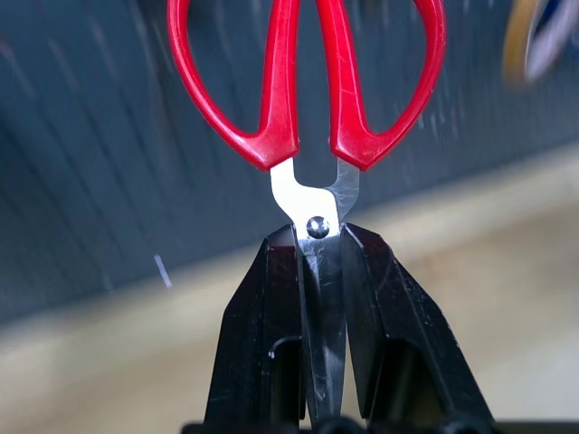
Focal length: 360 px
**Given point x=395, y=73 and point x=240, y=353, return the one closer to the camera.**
point x=240, y=353

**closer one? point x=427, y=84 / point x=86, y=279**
point x=427, y=84

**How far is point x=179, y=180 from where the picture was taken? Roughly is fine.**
28 centimetres

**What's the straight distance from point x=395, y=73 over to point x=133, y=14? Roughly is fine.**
20 centimetres

